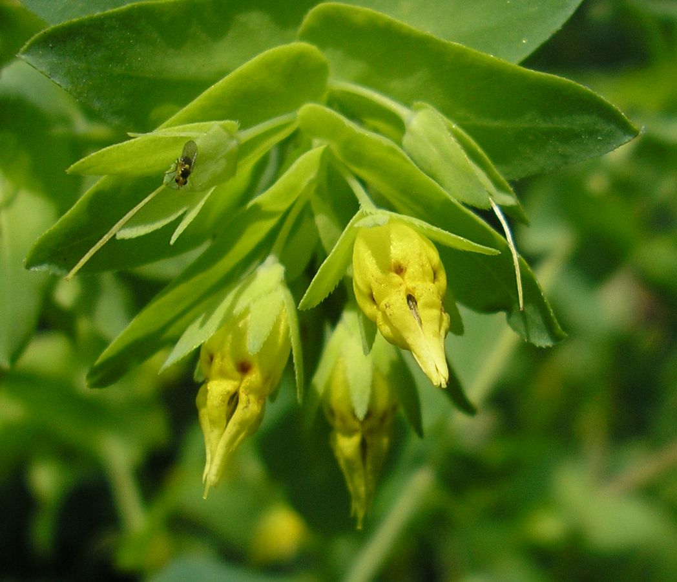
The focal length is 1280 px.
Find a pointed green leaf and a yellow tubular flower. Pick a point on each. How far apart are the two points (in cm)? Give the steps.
Pointed green leaf: at (178, 59), depth ≈ 8.9 cm
Yellow tubular flower: at (236, 387), depth ≈ 8.3 cm
Gap in the image plane ≈ 2.3 cm
Depth gap = 8.9 − 8.3 = 0.6 cm
Distance = √(gap in the image plane² + depth gap²) = √(2.3² + 0.6²) = 2.4 cm
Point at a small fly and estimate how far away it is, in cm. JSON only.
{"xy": [183, 165], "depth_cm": 8.2}
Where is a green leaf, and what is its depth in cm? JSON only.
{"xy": [135, 189], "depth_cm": 8.7}
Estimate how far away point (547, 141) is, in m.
0.089
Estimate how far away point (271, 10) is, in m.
0.093
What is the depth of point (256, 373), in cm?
8.3
